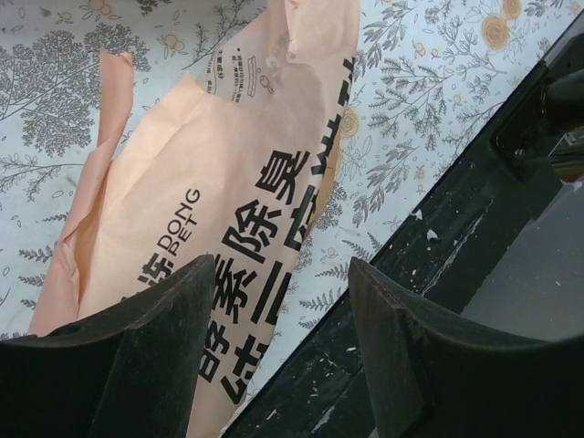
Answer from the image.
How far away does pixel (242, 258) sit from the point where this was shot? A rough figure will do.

15 centimeters

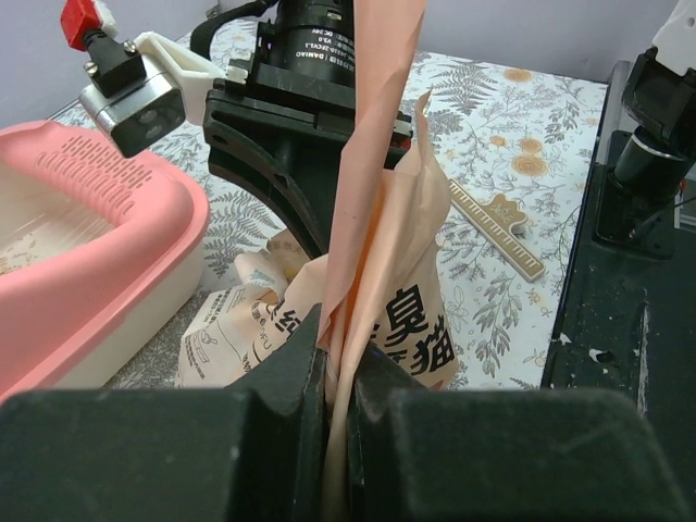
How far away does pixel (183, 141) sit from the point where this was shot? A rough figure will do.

56 centimeters

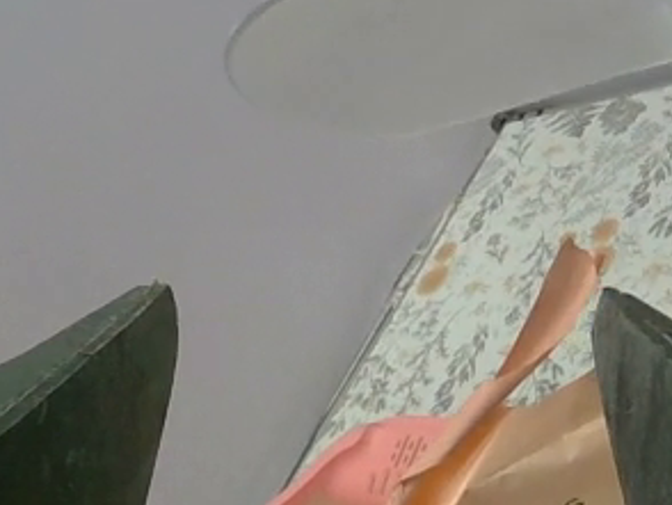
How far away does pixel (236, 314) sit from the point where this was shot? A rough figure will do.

88 centimeters

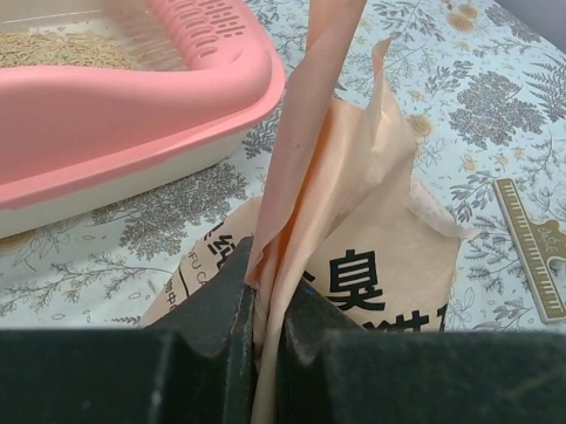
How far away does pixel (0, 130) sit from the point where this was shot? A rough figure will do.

24 centimeters

